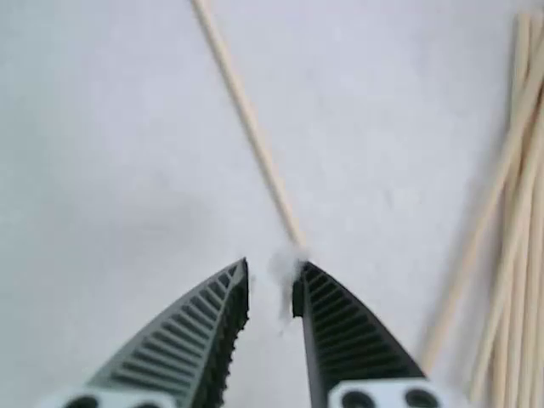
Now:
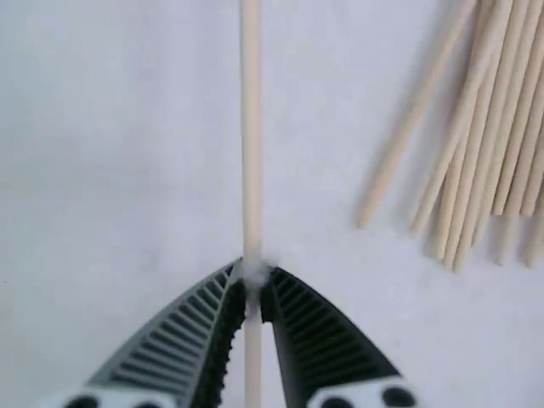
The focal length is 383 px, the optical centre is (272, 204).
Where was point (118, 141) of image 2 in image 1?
hidden
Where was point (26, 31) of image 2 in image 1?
[148, 214]
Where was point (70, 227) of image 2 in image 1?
hidden
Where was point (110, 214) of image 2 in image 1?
hidden
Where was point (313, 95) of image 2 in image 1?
[371, 266]
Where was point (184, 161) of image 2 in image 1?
[258, 317]
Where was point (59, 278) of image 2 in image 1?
out of view
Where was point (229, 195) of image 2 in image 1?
[296, 348]
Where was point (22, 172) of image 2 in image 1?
[125, 320]
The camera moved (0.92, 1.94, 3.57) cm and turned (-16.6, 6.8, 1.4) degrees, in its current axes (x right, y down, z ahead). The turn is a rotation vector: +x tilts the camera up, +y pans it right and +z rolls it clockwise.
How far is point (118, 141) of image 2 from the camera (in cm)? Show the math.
Same point in image 1: hidden, so can't triangulate
Depth by eye ≈ 17.5 cm
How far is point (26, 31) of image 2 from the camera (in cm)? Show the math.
Same point in image 1: (148, 214)
Lens distortion: small
With the camera's turn undone = (148, 214) rotated by (16.6, -6.8, -1.4) degrees = (89, 102)
Disparity in y = 102 - 31 = 71 px
Pixels from centre = 102 - 204 = -102 px
Depth = (focal length · move down - pixels from centre · move ahead) / disparity = (383 · 1.94 - (-102) · 3.57) / 71 = (743.02 - (-364.14)) / 71 = 1107.16 / 71 = 15.6 cm
